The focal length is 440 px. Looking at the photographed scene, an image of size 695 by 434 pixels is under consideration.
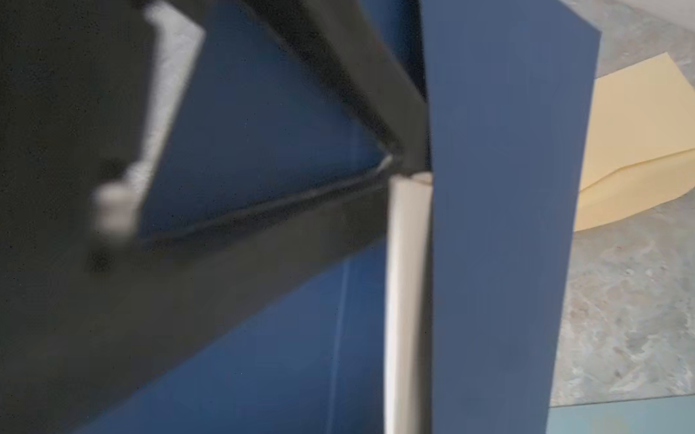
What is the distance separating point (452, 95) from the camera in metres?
0.098

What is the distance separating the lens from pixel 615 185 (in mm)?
396

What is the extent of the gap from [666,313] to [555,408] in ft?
0.412

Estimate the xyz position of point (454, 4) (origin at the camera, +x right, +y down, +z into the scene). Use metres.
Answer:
(0.023, -0.043, 0.094)

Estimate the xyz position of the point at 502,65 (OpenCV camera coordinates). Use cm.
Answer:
(4.1, -3.7, 11.3)

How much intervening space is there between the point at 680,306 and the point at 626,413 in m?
0.101

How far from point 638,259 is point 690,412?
119 mm

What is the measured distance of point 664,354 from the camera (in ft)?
1.114

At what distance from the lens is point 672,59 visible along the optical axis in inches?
17.27

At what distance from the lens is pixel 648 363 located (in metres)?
0.339

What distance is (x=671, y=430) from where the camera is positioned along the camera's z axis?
31.9 cm

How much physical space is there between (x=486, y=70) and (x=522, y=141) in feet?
0.089

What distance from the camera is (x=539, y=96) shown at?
12.8 cm

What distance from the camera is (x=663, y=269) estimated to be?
36.4 cm

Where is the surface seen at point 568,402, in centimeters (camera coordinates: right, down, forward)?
(17.9, 14.0, 33.7)

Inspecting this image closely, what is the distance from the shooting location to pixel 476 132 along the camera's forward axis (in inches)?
4.21
